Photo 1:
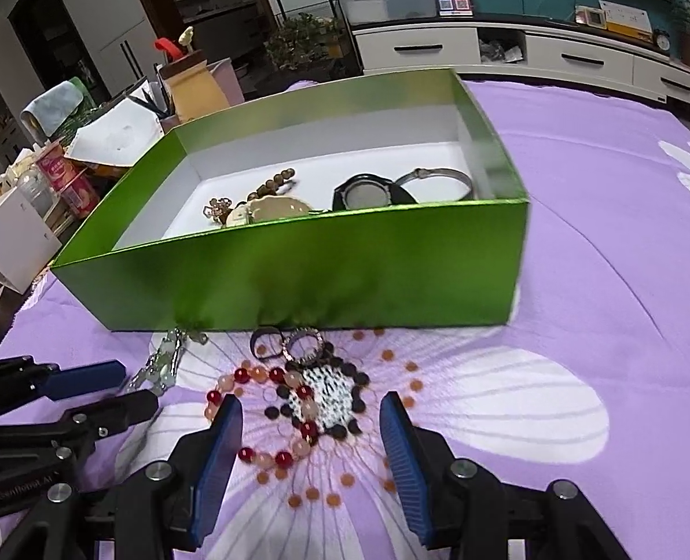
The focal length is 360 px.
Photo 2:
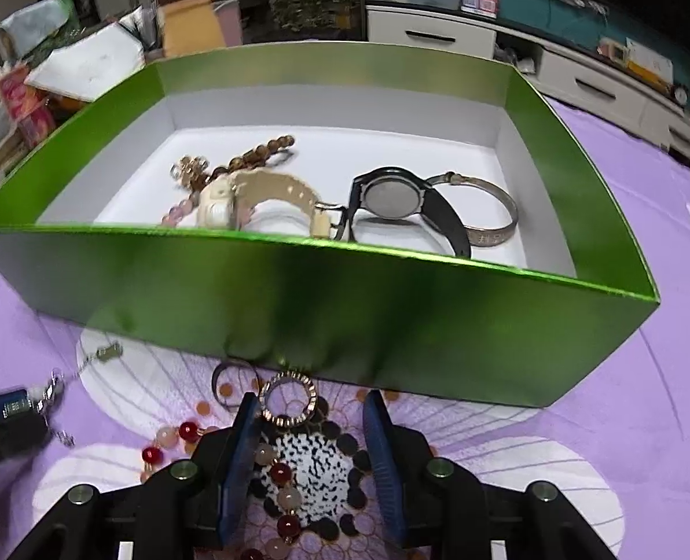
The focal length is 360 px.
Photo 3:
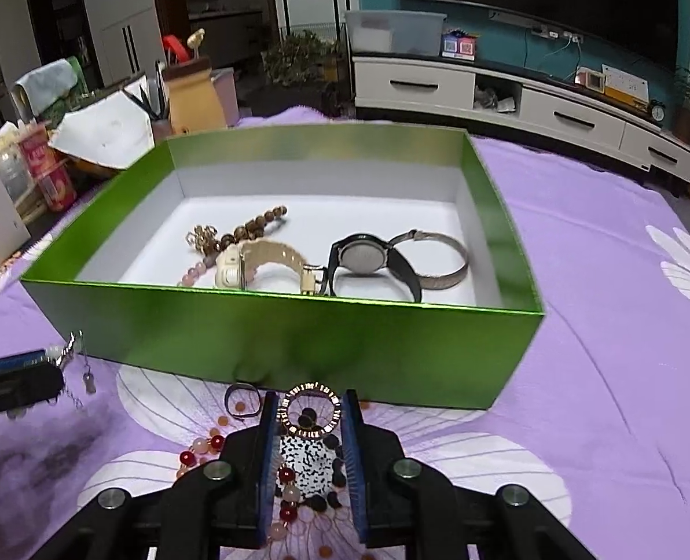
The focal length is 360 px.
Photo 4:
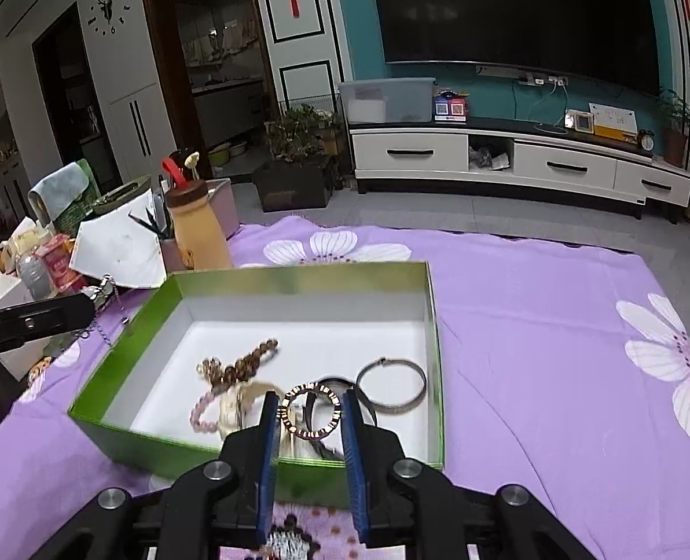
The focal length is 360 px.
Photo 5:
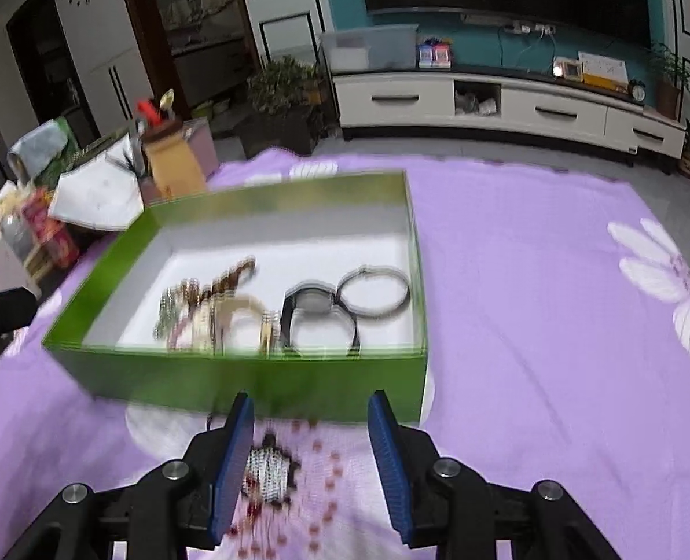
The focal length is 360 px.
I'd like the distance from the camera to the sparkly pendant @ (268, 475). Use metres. ~0.187 meters
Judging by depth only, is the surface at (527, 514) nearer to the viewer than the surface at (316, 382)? yes
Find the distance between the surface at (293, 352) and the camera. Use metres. ~0.242 meters
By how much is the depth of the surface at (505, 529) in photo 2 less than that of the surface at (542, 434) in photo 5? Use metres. 0.121 meters
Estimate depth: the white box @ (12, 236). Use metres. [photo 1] ~0.311 meters
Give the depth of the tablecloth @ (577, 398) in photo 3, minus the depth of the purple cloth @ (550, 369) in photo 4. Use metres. -0.119 meters
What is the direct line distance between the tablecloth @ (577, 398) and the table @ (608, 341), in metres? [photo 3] ~0.060 meters
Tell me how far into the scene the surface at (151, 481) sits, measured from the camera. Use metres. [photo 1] ~0.063 meters
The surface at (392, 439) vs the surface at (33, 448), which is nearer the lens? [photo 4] the surface at (392, 439)
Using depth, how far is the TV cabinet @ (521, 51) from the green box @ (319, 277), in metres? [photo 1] ~1.860 meters
